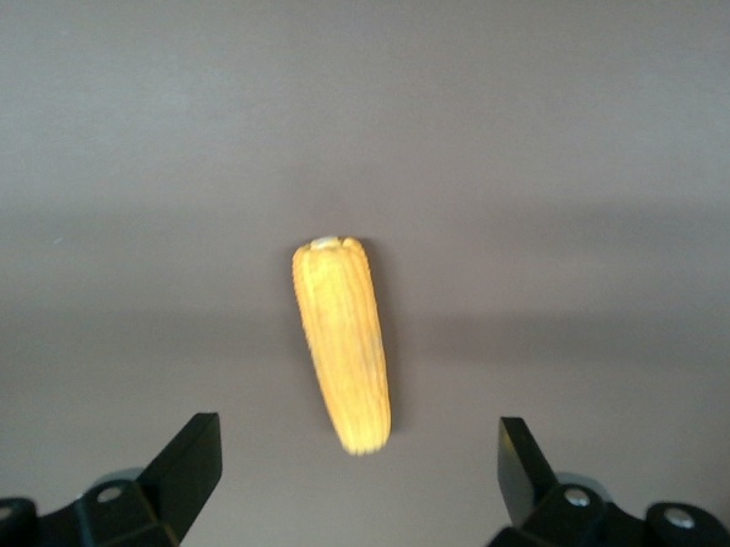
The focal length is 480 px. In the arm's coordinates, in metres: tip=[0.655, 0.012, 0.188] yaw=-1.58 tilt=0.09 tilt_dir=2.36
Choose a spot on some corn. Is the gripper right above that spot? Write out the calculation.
Corn: pixel (333, 284)
Spot straight below the gripper: (394, 290)
Offset right in the picture ≈ -0.037 m
Offset up in the picture ≈ 0.015 m
Picture right, in the arm's axes = (cos(yaw), sin(yaw)) = (cos(-1.58), sin(-1.58)) = (-0.009, -1.000)
Picture up, in the arm's axes = (-sin(yaw), cos(yaw)) = (1.000, -0.009)
Move = offset right × picture right + offset up × picture up = -0.037 × (-0.009, -1.000) + 0.015 × (1.000, -0.009) = (0.015, 0.037) m
Goal = tip + move = (0.655, 0.012) + (0.015, 0.037) = (0.670, 0.049) m
Length of the move = √(0.015² + 0.037²) = 0.040 m
Lined up (within 0.02 m)? 0.040 ≥ 0.02, so no
